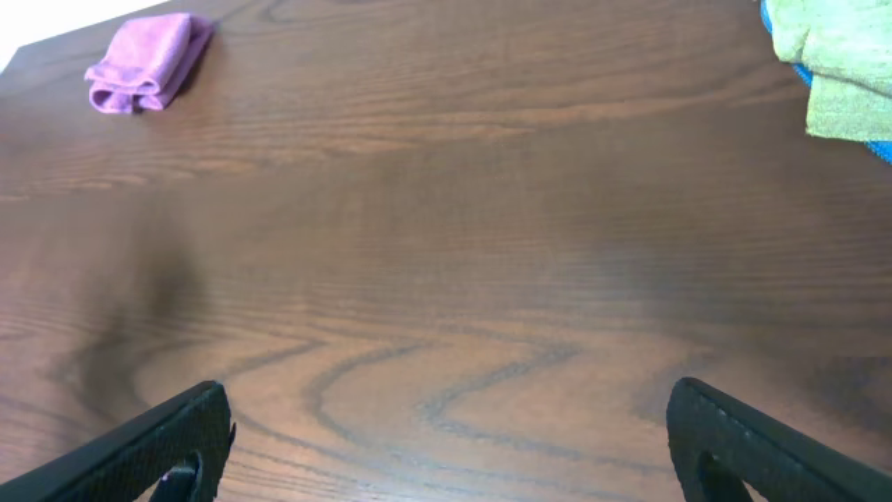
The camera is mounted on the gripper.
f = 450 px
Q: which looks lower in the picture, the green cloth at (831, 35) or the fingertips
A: the fingertips
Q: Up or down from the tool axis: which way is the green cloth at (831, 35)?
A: up
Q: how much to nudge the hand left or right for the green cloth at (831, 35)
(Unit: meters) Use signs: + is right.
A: 0.241
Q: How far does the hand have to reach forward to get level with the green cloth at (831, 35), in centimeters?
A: 24.0
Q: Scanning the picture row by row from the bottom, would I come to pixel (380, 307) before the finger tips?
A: no
